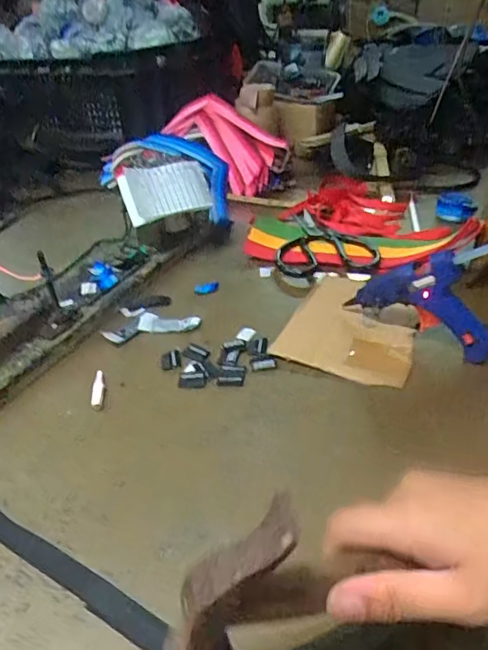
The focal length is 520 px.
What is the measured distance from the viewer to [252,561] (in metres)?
0.202

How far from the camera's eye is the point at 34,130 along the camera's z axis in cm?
96.8

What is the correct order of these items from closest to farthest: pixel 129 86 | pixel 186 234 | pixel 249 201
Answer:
pixel 186 234, pixel 249 201, pixel 129 86

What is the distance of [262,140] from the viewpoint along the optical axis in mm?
871

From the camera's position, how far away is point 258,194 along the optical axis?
865mm

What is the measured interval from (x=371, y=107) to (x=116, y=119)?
19.70 inches

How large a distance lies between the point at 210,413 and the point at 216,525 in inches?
4.32

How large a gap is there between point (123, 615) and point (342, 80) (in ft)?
3.249

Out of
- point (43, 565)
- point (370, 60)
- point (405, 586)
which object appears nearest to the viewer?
point (405, 586)

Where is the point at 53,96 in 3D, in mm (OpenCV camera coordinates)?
(-377, -454, 1029)

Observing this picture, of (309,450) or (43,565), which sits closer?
(43,565)

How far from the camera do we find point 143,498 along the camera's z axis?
37.4 cm

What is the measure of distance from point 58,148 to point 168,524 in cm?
83.0

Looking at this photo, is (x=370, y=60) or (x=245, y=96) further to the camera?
(x=370, y=60)

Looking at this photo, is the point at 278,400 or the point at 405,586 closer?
the point at 405,586

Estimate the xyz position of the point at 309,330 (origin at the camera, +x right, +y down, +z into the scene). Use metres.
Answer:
(0.067, 0.005, 0.527)

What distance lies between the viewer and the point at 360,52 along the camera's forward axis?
3.713ft

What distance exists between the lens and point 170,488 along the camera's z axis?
38.1 cm

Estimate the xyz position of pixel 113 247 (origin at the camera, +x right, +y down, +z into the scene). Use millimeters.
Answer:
(-169, -100, 674)

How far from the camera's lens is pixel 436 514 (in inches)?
9.13

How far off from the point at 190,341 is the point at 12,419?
7.01 inches

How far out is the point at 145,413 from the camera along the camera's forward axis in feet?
1.479

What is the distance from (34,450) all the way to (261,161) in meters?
0.603
